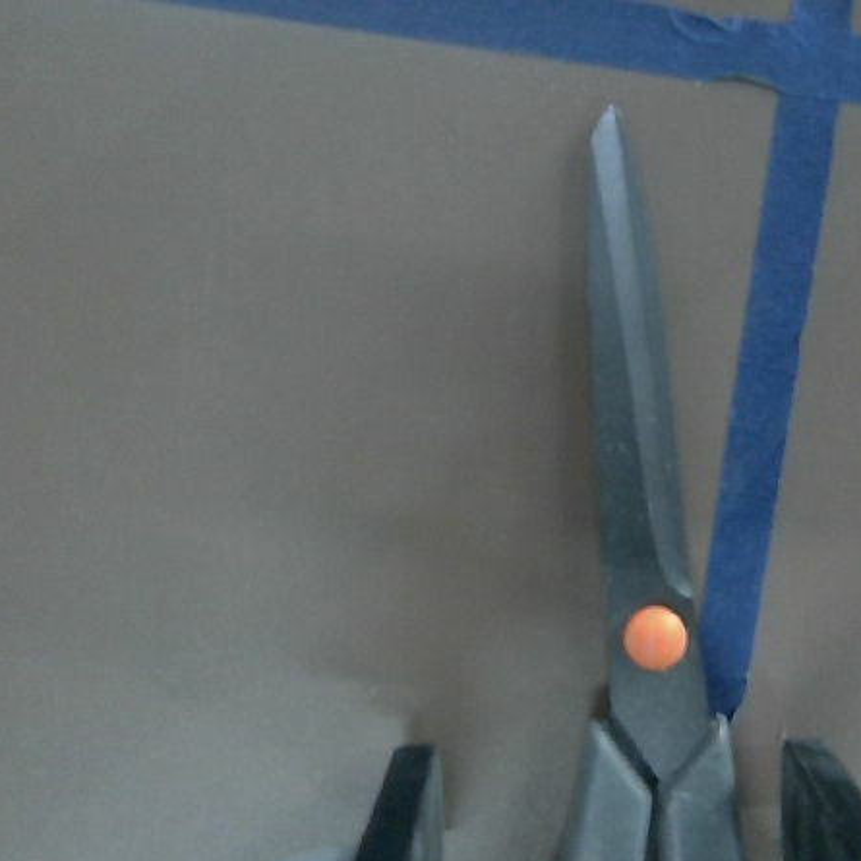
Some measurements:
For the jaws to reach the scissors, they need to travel 0.6 cm right, 0.3 cm down and 1.6 cm back.
